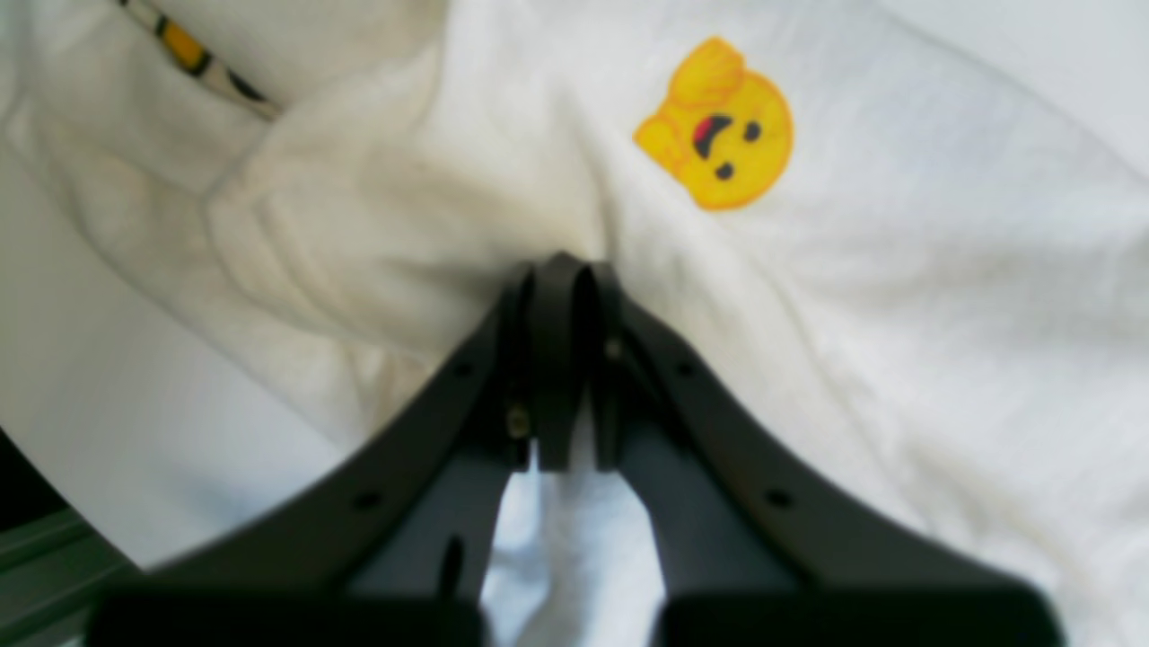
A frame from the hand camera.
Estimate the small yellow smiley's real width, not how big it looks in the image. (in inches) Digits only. 1.4
